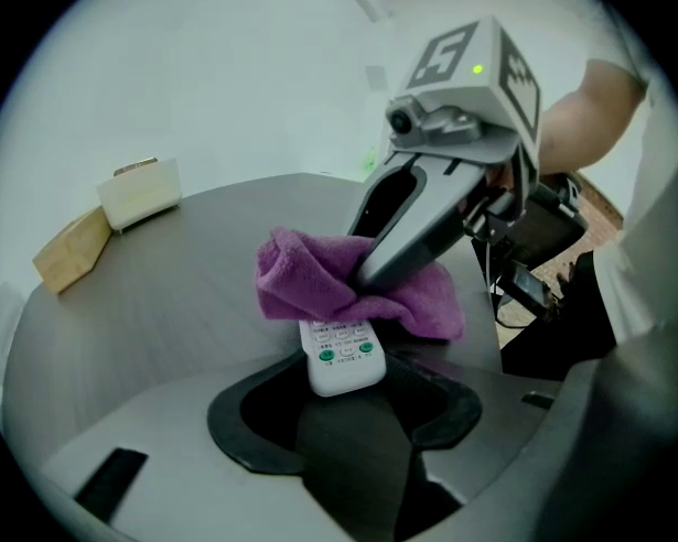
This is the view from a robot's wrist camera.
the white remote control at <342, 362> to the purple cloth at <318, 281> straight line	4.8 cm
Euclidean distance pixel <448, 367> to pixel <296, 340>	11.8 cm
the white remote control at <342, 362> depth estimate	8.5 cm
pixel <326, 246> depth	9.3 cm
farther item, pixel <448, 367> vs pixel <223, 212>	Pixel <223, 212>
depth of the purple cloth at <318, 281>	8.2 cm
